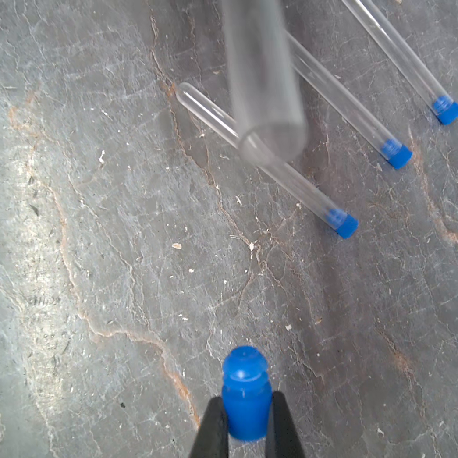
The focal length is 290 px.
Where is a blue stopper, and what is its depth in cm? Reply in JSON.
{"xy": [247, 389], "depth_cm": 8.8}
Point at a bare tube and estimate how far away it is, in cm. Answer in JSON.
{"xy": [195, 101], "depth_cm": 21.0}
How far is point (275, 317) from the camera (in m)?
0.224
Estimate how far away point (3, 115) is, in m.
0.188
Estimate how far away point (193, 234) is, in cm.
21.2
